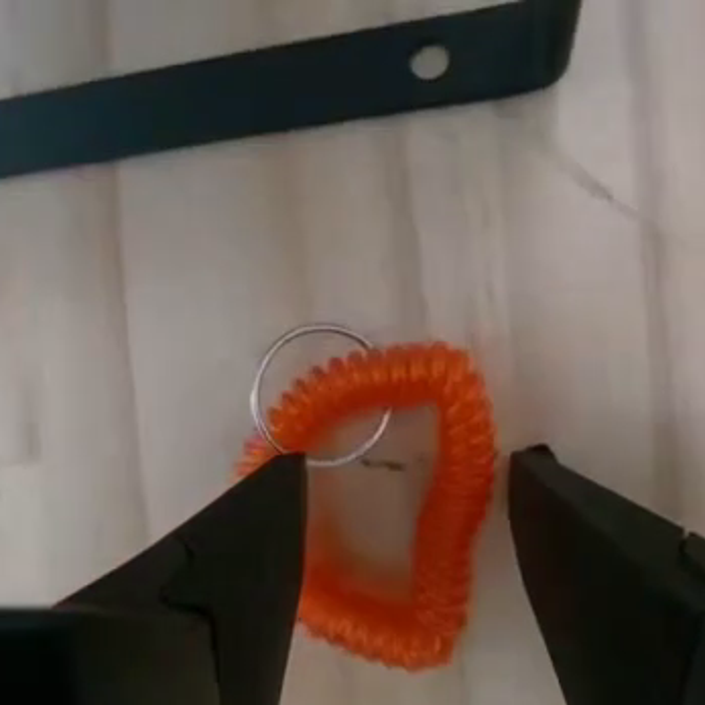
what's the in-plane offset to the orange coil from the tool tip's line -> Translate 0.3cm to the left and 2.1cm down.
